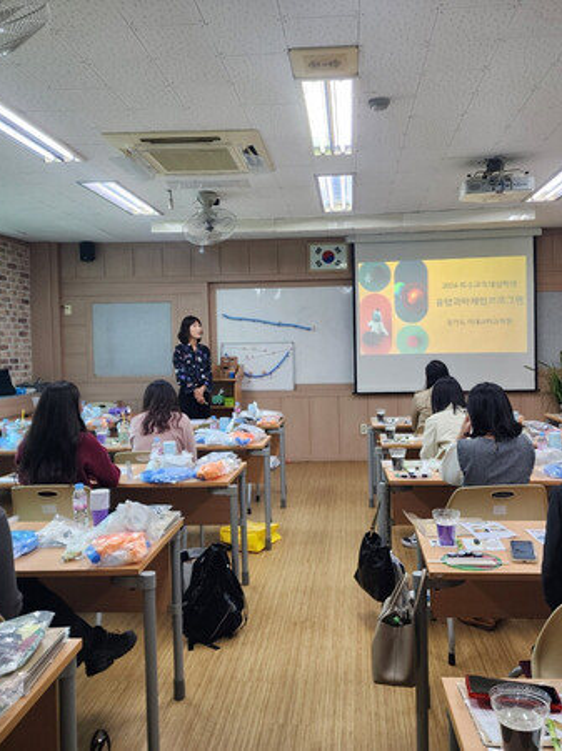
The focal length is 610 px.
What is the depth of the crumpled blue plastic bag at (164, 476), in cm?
346.5
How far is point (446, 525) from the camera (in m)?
2.264
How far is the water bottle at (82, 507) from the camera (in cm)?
263.2
